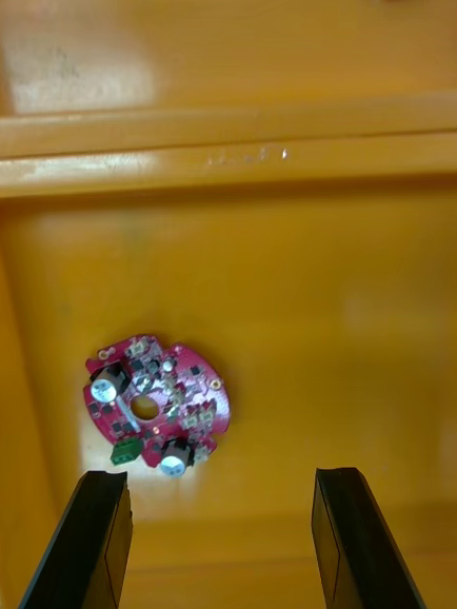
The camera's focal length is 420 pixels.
depth separation the spot at (78, 164) to the spot at (82, 460) (inches)	5
more distant: the spot at (104, 257) or the spot at (343, 426)	spot at (343, 426)
camera-to-spot at (126, 429) distance (inches)	10
the spot at (423, 32) vs the spot at (281, 437) nearer	spot at (423, 32)
